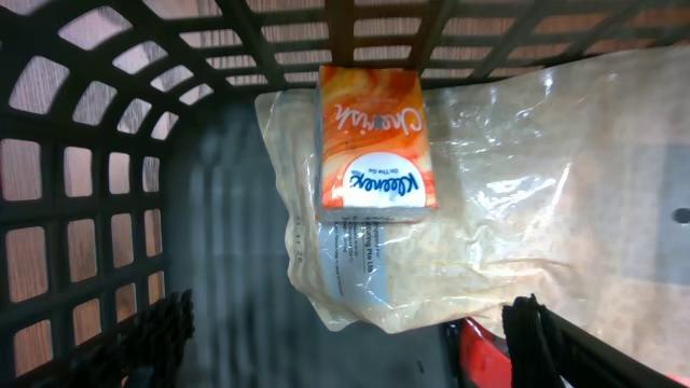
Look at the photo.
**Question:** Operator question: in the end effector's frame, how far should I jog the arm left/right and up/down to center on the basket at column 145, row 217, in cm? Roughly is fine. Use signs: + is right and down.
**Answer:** (-11, 2)

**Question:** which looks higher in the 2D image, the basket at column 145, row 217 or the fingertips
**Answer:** the basket at column 145, row 217

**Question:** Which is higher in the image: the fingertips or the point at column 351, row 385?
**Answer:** the fingertips

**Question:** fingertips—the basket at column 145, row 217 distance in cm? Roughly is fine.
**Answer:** 14

